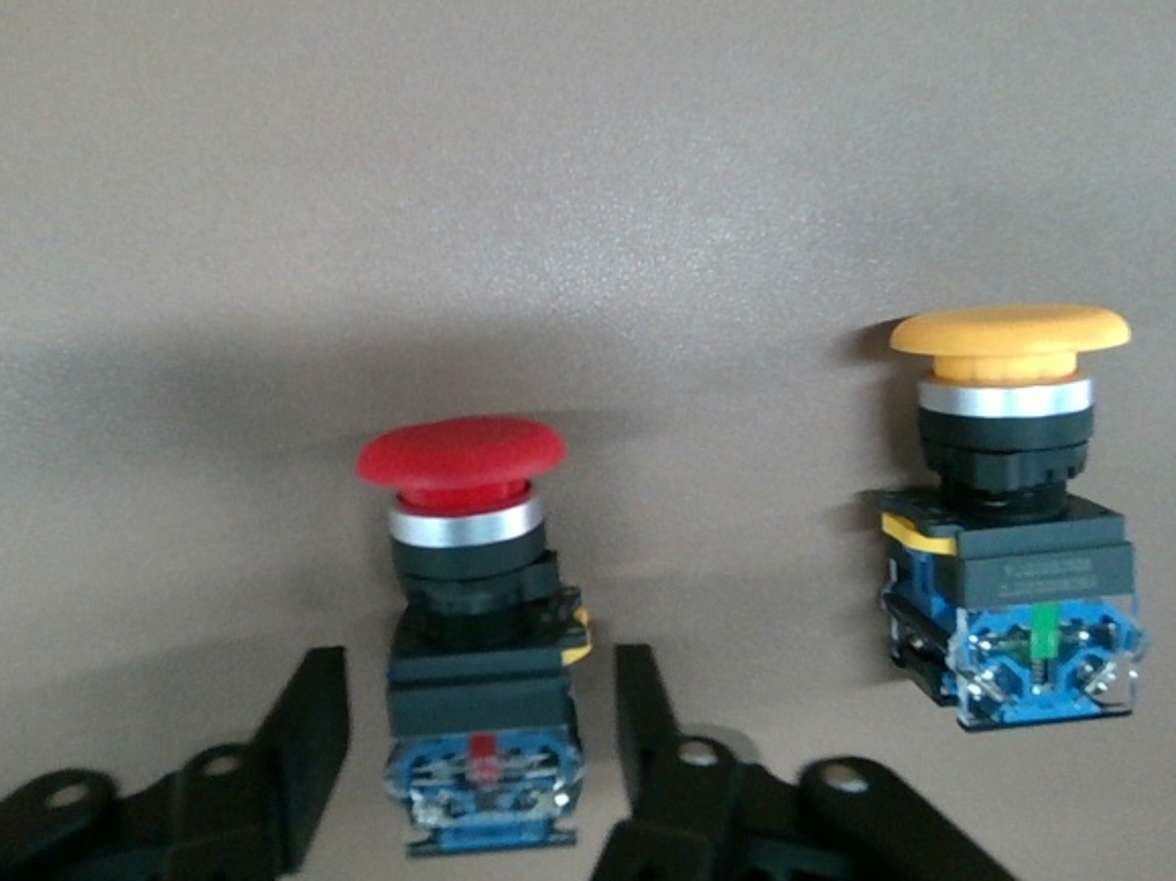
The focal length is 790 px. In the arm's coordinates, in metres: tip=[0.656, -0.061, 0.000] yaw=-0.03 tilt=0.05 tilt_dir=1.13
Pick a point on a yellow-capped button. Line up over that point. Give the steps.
Yellow-capped button: at (1012, 496)
Spot straight below the gripper: (478, 682)
Error right in the picture ≈ 0.101 m
Error up in the picture ≈ 0.041 m
Picture right, in the arm's axes = (cos(yaw), sin(yaw)) = (cos(-0.03), sin(-0.03)) = (1.000, -0.030)
Picture up, in the arm's axes = (-sin(yaw), cos(yaw)) = (0.030, 1.000)
Move = error right · picture right + error up · picture up = 0.101 · (1.000, -0.030) + 0.041 · (0.030, 1.000) = (0.102, 0.038) m
Goal = tip + move = (0.656, -0.061) + (0.102, 0.038) = (0.758, -0.023) m
Distance to move = √(0.102² + 0.038²) = 0.109 m
Already lined up (within 0.02 m)? 0.109 ≥ 0.02, so no
